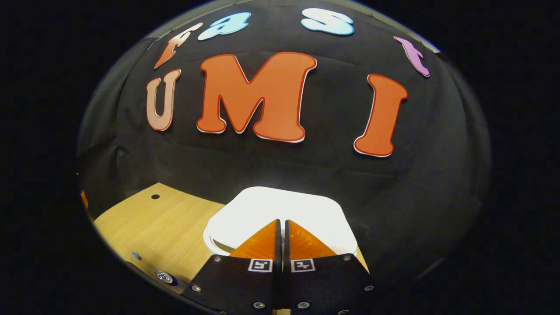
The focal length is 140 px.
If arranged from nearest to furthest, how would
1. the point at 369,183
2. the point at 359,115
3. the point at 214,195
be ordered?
1. the point at 359,115
2. the point at 369,183
3. the point at 214,195

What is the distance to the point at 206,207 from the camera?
20.49 inches

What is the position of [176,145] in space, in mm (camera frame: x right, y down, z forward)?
(-428, -73, 449)

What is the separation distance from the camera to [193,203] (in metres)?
0.52

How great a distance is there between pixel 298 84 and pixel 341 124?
0.546 feet

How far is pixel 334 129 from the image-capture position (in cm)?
35.0

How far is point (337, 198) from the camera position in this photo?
1.460ft

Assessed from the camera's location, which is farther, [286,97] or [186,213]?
[186,213]

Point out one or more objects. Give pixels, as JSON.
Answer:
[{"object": "blue scrap", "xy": [136, 255]}, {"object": "lid", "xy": [280, 205]}]

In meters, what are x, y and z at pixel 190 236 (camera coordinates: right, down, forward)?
(-0.316, 0.298, 0.338)

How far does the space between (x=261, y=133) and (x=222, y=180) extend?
0.867 feet

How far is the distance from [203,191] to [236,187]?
191mm

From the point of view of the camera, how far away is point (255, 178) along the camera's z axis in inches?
18.01

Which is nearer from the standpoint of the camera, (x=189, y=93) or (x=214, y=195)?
(x=189, y=93)

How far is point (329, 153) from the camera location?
0.38 metres

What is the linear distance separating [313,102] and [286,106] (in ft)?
0.23

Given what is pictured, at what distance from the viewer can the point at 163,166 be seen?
519 millimetres

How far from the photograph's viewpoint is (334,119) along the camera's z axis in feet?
1.11
